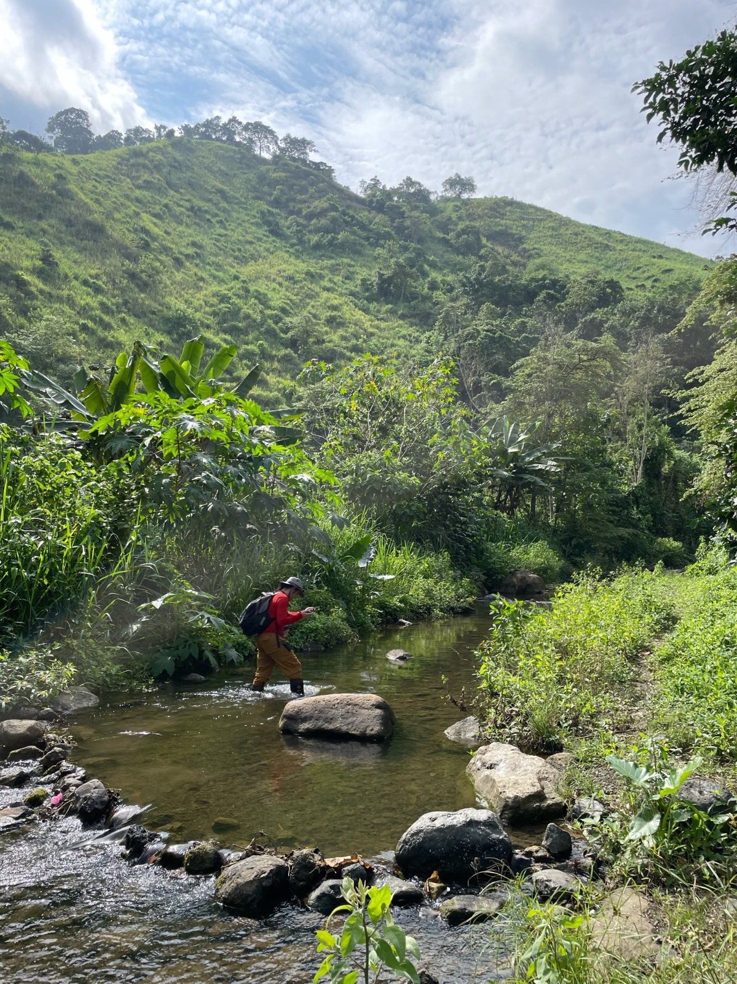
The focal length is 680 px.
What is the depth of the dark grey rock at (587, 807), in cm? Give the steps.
Edges: (570, 812), (608, 812)
True size: about 25.9 cm
Size in the image = 608 - 570 = 38 px
Depth = focal length * true size / size in the image = 680 * 25.9 / 38 = 463.5 cm
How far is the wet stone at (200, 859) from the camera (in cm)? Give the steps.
Edges: (183, 861), (221, 861)
True size: about 22.9 cm
Size in the image = 221 - 183 = 38 px
Depth = focal length * true size / size in the image = 680 * 22.9 / 38 = 409.8 cm
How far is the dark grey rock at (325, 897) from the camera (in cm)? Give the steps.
Edges: (306, 901), (345, 901)
True size: about 22.5 cm
Size in the image = 345 - 306 = 39 px
Depth = focal length * true size / size in the image = 680 * 22.5 / 39 = 392.3 cm
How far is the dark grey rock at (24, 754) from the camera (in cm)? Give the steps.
Edges: (7, 755), (43, 751)
True size: about 31.1 cm
Size in the image = sqrt((43 - 7)^2 + (755 - 751)^2) = 36 px
Depth = focal length * true size / size in the image = 680 * 31.1 / 36 = 587.4 cm
